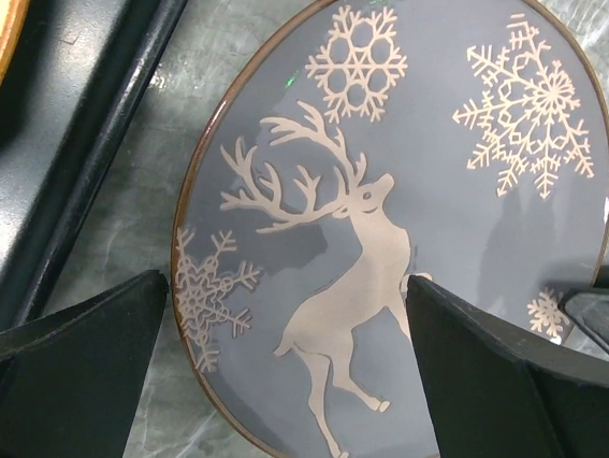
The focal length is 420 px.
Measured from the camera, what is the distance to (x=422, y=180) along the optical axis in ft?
0.598

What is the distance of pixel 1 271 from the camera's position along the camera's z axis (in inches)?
5.35

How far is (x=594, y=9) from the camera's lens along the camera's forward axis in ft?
0.683

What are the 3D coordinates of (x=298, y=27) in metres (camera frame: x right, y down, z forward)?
(-0.002, -0.065, 0.137)

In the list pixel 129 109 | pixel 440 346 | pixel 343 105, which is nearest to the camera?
pixel 440 346

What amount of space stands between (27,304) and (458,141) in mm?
178

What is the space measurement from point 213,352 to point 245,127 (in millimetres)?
82

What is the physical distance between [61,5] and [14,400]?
0.114 m

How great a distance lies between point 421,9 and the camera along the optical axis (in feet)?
0.503

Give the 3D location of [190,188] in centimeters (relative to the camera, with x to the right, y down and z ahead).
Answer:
(-3.7, -1.3, 13.6)

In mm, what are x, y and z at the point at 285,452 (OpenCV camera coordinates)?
(-8, 93, 174)

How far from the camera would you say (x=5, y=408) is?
70mm

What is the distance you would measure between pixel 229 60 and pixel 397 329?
0.136 m

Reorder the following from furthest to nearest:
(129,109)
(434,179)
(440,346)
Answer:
(434,179)
(129,109)
(440,346)

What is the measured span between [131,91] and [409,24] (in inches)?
3.98

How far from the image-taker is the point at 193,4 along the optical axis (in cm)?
14.2

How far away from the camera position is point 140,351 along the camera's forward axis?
0.415 ft

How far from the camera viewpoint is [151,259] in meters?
0.157

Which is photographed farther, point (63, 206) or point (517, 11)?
point (517, 11)

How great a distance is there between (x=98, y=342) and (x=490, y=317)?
96 mm

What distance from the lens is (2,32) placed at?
10.2 cm

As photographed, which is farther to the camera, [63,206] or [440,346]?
[63,206]
